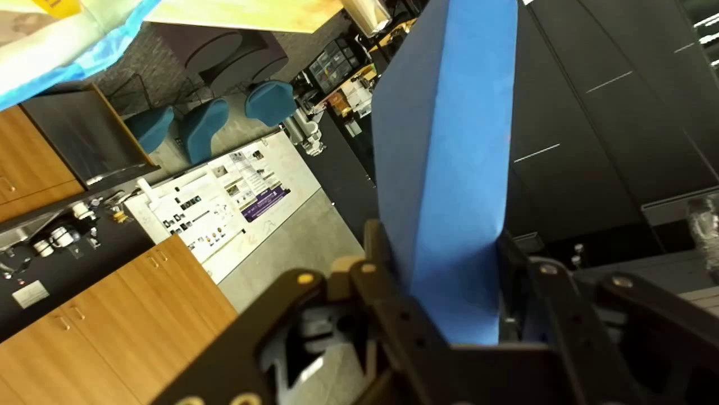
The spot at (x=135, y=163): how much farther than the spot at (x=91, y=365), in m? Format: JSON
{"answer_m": 0.84}
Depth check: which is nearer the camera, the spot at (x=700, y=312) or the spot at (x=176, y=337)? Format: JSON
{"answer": "spot at (x=700, y=312)"}
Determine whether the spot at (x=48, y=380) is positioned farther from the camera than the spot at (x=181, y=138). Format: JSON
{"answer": false}
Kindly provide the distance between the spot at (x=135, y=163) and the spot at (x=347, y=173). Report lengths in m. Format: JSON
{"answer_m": 4.00}
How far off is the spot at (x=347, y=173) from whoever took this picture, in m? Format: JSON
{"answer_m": 7.19}
